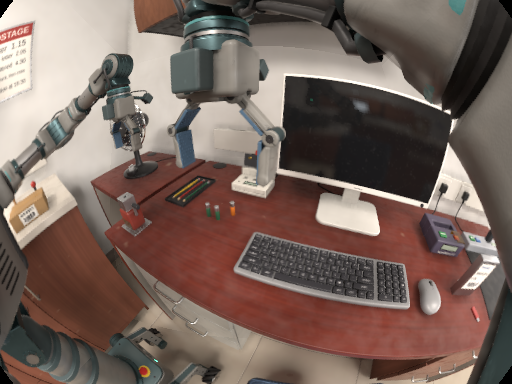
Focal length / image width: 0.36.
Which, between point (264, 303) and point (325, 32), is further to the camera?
point (325, 32)

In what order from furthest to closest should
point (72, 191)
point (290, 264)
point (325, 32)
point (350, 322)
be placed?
point (72, 191) > point (325, 32) > point (290, 264) > point (350, 322)

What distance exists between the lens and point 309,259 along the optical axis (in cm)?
41.6

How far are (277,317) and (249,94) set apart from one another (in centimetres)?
37.5

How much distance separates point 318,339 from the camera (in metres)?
0.261

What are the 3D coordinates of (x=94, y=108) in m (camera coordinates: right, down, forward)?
(-1.056, -0.546, 0.806)

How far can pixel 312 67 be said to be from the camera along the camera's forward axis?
58.5cm

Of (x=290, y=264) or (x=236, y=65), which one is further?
(x=290, y=264)

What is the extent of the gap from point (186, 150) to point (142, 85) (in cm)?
119.3

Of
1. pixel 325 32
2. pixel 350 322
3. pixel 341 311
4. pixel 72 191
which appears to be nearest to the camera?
pixel 350 322

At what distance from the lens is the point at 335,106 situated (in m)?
0.442

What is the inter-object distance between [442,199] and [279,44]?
100.3 centimetres

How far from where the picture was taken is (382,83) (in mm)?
501

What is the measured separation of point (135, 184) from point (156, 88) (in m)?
0.623

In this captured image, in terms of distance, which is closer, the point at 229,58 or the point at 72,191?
the point at 229,58

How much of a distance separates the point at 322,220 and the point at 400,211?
38.5cm

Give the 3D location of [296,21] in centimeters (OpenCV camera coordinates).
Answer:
(15.8, -66.6, 50.0)

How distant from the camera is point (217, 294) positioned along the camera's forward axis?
35.3cm

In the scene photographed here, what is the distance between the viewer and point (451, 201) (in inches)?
21.17

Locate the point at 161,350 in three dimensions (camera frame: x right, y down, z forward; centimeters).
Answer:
(-52.7, 88.4, 67.6)

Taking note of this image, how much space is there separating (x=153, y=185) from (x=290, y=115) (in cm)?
64.3

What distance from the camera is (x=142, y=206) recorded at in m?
0.615

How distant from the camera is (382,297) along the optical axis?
30.0 centimetres
